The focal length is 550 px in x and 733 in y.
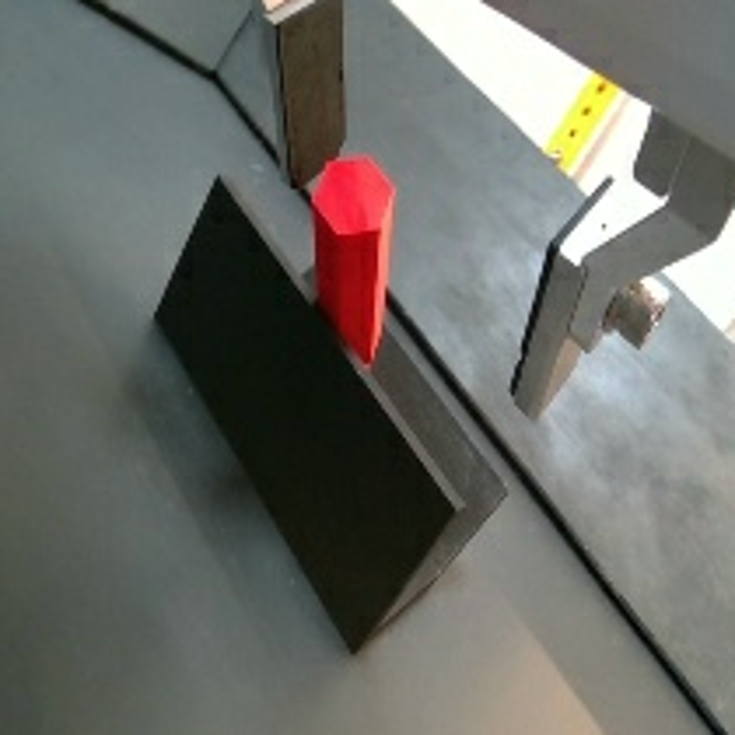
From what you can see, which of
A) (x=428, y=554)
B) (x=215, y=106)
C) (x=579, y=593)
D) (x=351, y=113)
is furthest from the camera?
(x=351, y=113)

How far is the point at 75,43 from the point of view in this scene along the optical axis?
334mm

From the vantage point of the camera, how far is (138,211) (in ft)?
0.822

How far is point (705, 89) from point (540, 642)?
223mm

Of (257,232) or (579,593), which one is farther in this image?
(579,593)

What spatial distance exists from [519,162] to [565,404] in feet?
0.595

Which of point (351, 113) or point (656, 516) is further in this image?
point (351, 113)

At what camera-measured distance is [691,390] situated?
15.65 inches

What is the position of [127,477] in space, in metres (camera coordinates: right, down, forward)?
(-0.065, 0.022, 0.150)

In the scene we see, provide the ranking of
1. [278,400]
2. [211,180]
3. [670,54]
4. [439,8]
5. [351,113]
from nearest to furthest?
1. [670,54]
2. [278,400]
3. [211,180]
4. [351,113]
5. [439,8]

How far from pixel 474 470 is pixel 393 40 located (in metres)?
0.414

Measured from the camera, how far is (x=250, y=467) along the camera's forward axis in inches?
7.22

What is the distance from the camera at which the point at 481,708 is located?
18.7 cm

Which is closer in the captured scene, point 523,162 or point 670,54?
point 670,54

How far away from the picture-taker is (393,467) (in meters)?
0.157

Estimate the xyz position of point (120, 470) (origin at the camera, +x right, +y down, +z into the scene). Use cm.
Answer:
(-6.7, 2.1, 14.9)

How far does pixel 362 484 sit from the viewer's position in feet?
0.532

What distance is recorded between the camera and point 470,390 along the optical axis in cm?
39.0

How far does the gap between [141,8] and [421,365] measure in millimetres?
306

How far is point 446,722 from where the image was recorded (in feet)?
0.561

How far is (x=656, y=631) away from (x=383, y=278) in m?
0.275

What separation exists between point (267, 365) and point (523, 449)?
0.794 feet

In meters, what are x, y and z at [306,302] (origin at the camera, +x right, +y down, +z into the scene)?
(-0.019, -0.015, 0.172)
